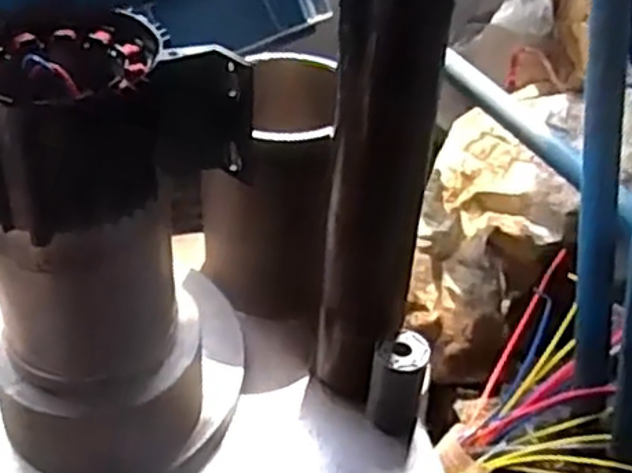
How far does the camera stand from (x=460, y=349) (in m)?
0.832

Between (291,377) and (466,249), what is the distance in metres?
0.247

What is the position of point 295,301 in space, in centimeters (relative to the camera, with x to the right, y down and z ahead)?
(-1.8, 5.2, 69.8)

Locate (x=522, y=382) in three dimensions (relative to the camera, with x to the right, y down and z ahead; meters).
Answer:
(0.172, 0.122, 0.756)

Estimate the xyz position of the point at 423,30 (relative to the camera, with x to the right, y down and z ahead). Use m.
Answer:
(0.061, -0.118, 0.490)

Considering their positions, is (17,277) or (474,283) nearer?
(17,277)

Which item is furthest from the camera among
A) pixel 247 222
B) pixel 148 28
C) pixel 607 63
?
pixel 247 222

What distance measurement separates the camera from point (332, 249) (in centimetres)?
61.0

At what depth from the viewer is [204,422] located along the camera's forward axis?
628 millimetres

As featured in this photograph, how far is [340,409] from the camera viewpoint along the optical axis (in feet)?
2.192

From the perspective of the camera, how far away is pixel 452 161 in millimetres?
897

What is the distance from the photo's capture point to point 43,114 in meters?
0.422

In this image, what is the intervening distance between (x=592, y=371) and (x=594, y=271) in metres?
0.087

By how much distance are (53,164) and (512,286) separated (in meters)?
0.512

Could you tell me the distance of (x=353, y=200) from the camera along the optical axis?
57.8 cm

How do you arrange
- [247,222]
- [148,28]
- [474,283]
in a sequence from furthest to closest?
1. [474,283]
2. [247,222]
3. [148,28]

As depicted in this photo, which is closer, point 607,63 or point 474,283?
point 607,63

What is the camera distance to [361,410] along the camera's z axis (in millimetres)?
667

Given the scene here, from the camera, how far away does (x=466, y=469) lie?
0.728 metres

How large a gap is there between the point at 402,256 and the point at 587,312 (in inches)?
6.89

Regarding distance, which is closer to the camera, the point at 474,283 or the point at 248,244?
the point at 248,244

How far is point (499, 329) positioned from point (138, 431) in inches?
14.74
